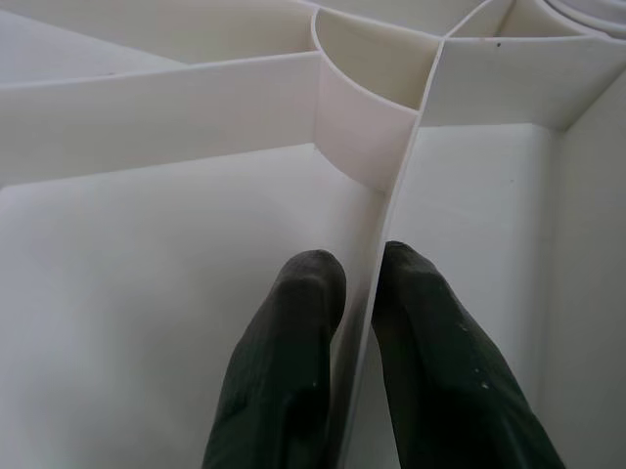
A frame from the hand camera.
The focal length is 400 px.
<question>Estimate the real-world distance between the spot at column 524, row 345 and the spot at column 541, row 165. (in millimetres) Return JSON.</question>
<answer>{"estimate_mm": 66}</answer>
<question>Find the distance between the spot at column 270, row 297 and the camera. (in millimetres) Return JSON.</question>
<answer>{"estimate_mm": 72}</answer>
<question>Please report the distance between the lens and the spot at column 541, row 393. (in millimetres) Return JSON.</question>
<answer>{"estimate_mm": 99}</answer>
